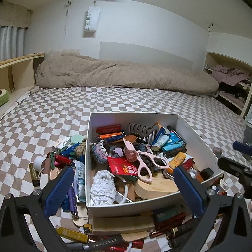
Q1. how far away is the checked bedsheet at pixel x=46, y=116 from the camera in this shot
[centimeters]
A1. Approx. 47.5 cm.

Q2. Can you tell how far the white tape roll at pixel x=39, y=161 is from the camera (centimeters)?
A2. Approx. 23.6 cm.

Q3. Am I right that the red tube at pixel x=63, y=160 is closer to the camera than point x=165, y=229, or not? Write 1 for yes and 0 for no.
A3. 0

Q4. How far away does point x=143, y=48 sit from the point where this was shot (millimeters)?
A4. Approx. 1083 mm.

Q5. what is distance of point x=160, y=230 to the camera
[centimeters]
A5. Approx. 16.5 cm.

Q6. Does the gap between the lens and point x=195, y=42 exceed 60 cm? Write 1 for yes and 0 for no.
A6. 1

